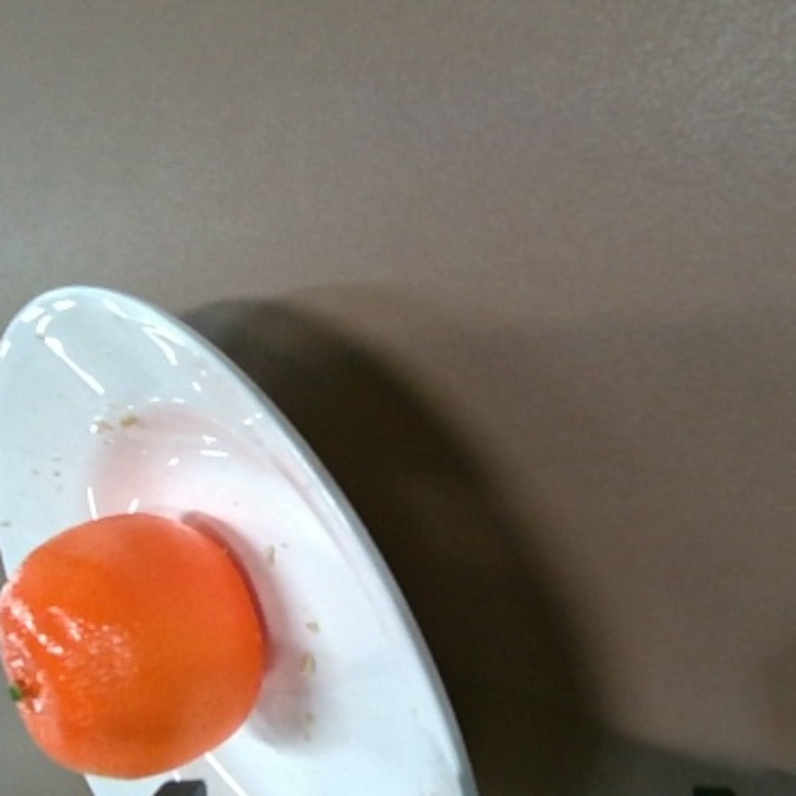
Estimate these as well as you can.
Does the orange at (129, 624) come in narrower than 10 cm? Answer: yep
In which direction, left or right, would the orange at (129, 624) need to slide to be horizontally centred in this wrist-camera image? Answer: right
